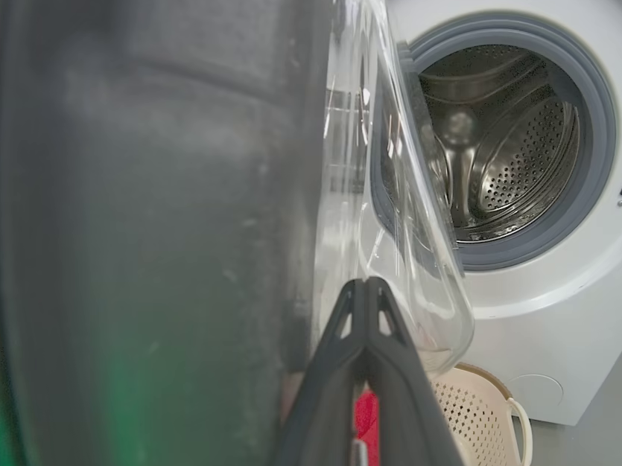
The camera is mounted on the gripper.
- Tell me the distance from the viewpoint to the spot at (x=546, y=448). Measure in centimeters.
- The spot at (x=546, y=448) sits about 55.5 centimeters away.
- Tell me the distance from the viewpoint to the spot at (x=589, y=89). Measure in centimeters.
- The spot at (x=589, y=89) sits about 36.0 centimeters away.
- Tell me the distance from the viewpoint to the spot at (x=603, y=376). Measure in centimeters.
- The spot at (x=603, y=376) sits about 50.3 centimeters away.
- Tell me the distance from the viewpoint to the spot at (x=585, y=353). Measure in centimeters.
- The spot at (x=585, y=353) sits about 49.7 centimeters away.
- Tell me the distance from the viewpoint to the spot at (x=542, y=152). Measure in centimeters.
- The spot at (x=542, y=152) sits about 64.8 centimeters away.
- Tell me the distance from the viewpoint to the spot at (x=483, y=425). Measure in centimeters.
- The spot at (x=483, y=425) sits about 53.1 centimeters away.
